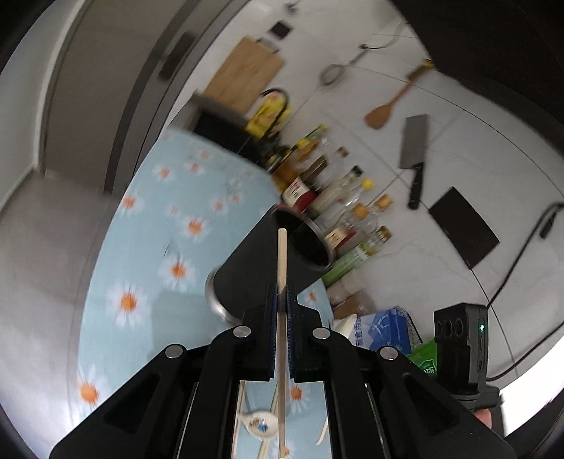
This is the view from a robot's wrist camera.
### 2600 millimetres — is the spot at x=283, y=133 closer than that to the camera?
Yes

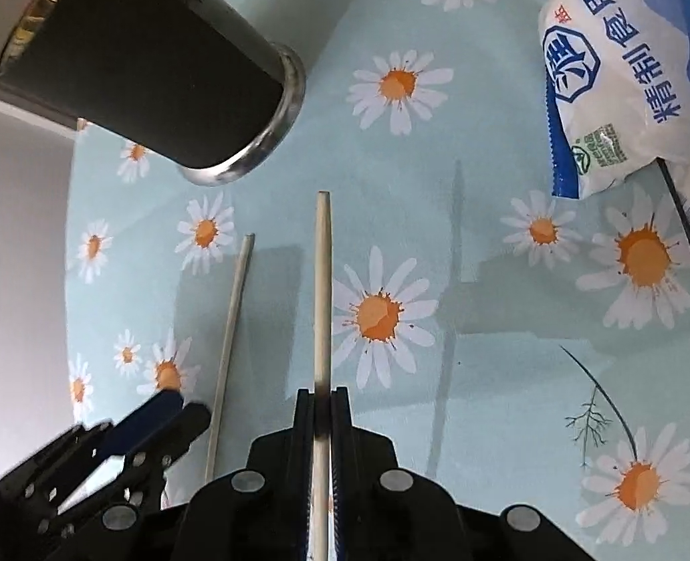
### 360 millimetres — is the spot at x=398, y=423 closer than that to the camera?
Yes

